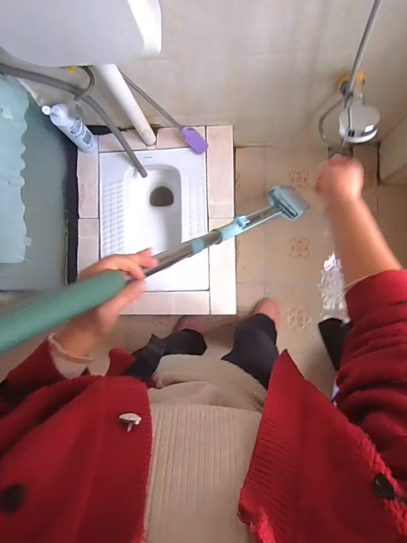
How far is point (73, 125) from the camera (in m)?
1.132
